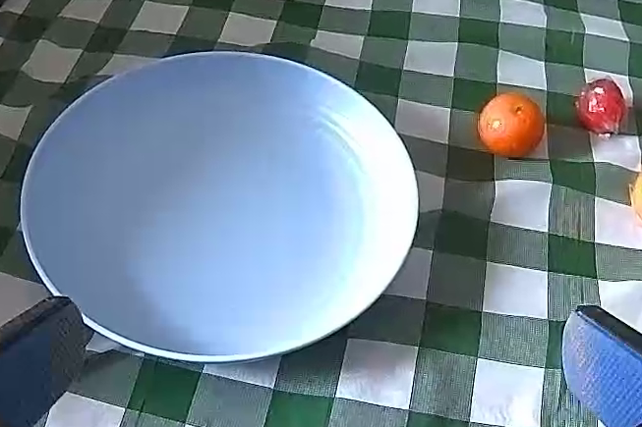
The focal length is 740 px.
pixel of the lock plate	Lock plate not found
the empty blue plate at (218, 205) physical width	196mm
